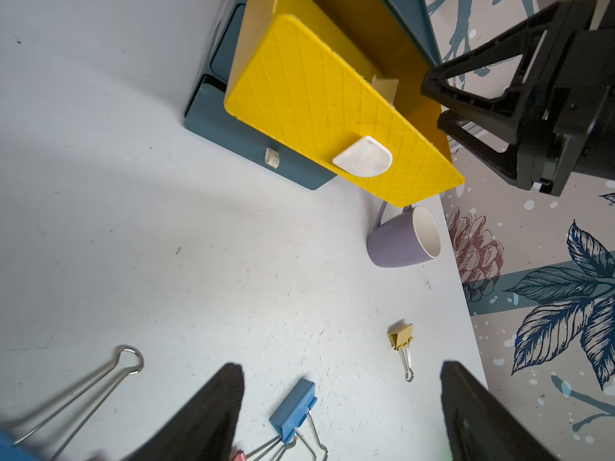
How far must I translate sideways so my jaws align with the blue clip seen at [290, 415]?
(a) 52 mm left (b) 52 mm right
(a)
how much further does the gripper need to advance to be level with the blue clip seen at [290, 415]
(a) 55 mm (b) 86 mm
(b)
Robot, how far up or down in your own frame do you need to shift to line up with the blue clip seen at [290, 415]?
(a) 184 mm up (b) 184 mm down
(b)
